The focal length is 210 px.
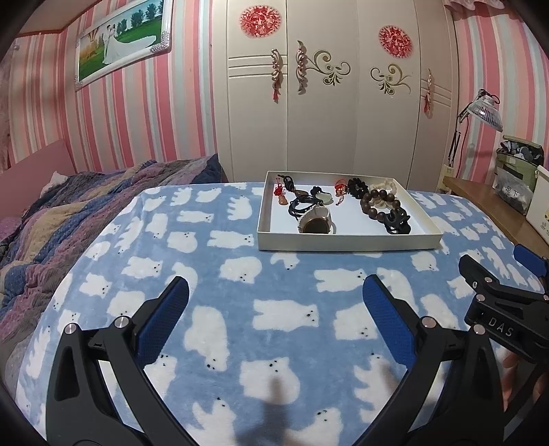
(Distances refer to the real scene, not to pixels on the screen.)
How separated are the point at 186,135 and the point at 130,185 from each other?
0.77 m

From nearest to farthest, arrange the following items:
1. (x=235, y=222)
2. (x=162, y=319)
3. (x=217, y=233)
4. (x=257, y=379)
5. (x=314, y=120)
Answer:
(x=162, y=319), (x=257, y=379), (x=217, y=233), (x=235, y=222), (x=314, y=120)

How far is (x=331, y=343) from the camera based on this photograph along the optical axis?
0.19 metres

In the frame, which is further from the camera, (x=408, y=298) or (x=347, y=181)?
(x=347, y=181)

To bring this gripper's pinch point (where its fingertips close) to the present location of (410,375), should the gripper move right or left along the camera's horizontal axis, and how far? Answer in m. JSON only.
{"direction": "right", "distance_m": 0.042}

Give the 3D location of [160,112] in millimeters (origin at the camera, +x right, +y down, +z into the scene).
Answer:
(-1022, -957, 1523)

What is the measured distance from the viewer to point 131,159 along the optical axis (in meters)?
1.74

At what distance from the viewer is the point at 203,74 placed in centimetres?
136.5

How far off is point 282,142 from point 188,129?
100.6 cm

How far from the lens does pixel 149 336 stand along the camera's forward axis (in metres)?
0.06

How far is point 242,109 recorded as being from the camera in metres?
1.02

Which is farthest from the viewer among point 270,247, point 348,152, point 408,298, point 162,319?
point 348,152

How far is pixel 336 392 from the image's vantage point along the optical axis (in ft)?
0.48

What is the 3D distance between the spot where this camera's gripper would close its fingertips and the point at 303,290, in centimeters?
14.3

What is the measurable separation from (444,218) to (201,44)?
1.92 meters

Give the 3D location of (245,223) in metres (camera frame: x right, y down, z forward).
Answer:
(-0.052, 0.008, 0.379)

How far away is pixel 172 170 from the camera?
129.5cm

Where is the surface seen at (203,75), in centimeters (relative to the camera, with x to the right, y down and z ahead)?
(-57.3, -116.9, 137.3)

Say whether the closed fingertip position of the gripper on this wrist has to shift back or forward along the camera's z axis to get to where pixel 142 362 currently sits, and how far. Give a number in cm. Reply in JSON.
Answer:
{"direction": "back", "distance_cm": 7.8}

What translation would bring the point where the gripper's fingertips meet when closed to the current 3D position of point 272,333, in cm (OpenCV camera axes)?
(-0.1, 8.9, 7.7)

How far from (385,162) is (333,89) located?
54.4cm

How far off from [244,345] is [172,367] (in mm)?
83

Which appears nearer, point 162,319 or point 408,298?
point 162,319

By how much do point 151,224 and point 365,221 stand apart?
41.8 cm

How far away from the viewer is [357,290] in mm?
254

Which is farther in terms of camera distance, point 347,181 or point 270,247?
point 347,181

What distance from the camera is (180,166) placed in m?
1.37
